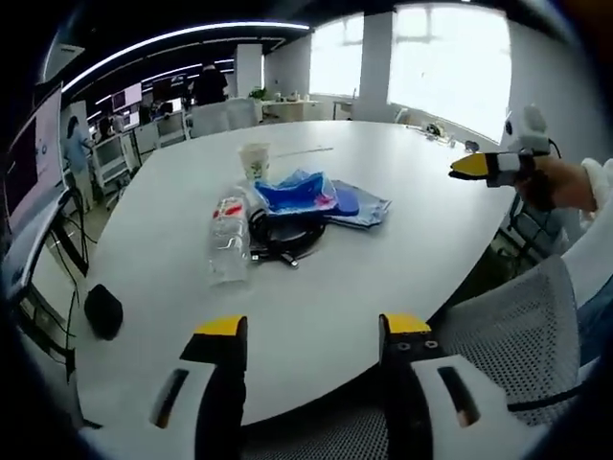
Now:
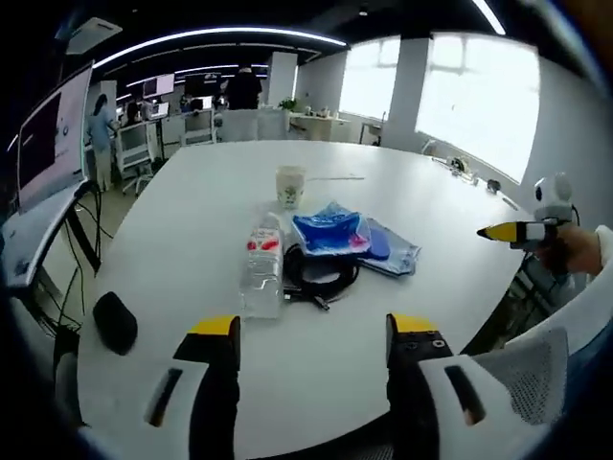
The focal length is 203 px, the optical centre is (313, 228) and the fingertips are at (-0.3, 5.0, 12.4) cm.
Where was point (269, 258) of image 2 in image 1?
[234, 222]
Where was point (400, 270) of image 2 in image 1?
[370, 222]
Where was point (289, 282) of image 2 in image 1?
[257, 244]
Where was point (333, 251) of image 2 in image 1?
[298, 210]
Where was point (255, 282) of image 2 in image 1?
[220, 245]
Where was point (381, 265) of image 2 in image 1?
[350, 220]
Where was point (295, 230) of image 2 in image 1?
[259, 197]
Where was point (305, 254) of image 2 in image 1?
[268, 215]
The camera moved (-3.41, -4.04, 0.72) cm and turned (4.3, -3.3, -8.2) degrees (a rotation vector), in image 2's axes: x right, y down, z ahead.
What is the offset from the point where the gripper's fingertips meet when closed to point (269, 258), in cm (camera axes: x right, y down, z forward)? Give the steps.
Same point in image 1: (234, 222)
Lens distortion: too large to triangulate
Depth by eye ≈ 24.3 cm
Right of the camera ≈ -5.4 cm
Down from the camera ≈ 3.7 cm
From the fingertips = (right, down, depth) − fingertips = (-5.4, 3.7, 24.3) − (-0.3, 5.0, 12.4) = (-5.1, -1.3, 11.9) cm
If I closed now, would that point be between the fingertips? no
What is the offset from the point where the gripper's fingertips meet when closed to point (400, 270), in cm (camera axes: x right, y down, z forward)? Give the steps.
Same point in image 1: (370, 222)
Lens distortion: too large to triangulate
Depth by eye ≈ 30.1 cm
Right of the camera ≈ 14.2 cm
Down from the camera ≈ 6.9 cm
From the fingertips = (right, down, depth) − fingertips = (14.2, 6.9, 30.1) − (-0.3, 5.0, 12.4) = (14.5, 1.9, 17.7) cm
If I closed now, would that point be between the fingertips? no
